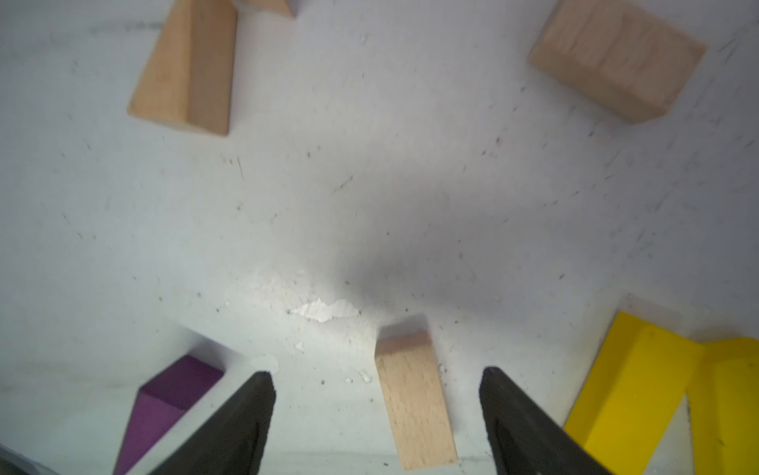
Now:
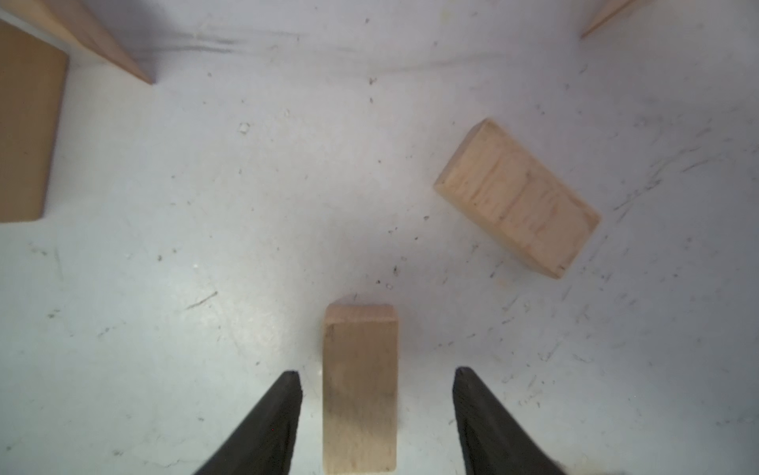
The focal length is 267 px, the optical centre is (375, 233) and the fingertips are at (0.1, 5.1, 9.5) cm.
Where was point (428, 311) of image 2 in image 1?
[531, 174]
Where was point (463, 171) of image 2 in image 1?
[560, 26]
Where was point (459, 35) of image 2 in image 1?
out of view
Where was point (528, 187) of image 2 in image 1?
[625, 29]
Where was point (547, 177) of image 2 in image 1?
[645, 17]
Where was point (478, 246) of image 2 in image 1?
[575, 108]
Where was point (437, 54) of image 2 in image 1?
out of view
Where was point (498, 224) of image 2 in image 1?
[598, 70]
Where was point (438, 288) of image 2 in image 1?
[538, 152]
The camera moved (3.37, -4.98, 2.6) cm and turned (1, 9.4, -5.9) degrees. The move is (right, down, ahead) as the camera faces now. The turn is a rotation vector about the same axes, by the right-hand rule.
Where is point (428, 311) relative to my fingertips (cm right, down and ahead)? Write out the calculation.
In image 1: (531, 174)
Lens distortion: small, but non-square pixels can throw off triangulation
Estimated depth ≈ 11.7 cm
Right of the camera ≈ 2.3 cm
Down from the camera ≈ 3.2 cm
From the fingertips = (right, down, depth) - fingertips = (2.3, 3.2, 11.7) - (0.1, 5.1, 9.5) = (2.2, -1.9, 2.2) cm
Between the fingers? no
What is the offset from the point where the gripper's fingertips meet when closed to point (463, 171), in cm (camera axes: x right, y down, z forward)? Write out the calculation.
In image 1: (560, 26)
Lens distortion: small, but non-square pixels can throw off triangulation
Estimated depth ≈ 9.9 cm
Right of the camera = (x - centre x) · depth / focal length = (463 - 375) · 9.9 / 267 = 3.3 cm
Down from the camera = (y - centre y) · depth / focal length = (171 - 233) · 9.9 / 267 = -2.3 cm
From the fingertips = (right, down, depth) - fingertips = (3.3, -2.3, 9.9) - (0.1, 5.1, 9.5) = (3.2, -7.4, 0.4) cm
Between the fingers? no
